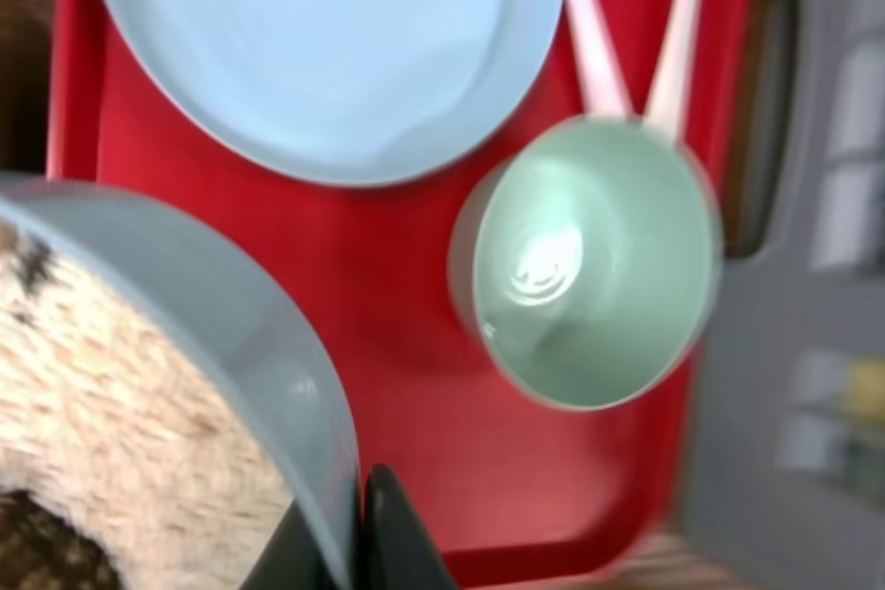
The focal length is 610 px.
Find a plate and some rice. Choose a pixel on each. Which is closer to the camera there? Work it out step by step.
Plate: at (346, 56), depth ≈ 24.7 cm
Rice: at (12, 378), depth ≈ 11.4 cm
Compare the depths: 11.4 < 24.7
Closer to the camera: rice
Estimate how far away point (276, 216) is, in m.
0.247
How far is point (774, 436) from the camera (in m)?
0.290
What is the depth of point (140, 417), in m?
0.111
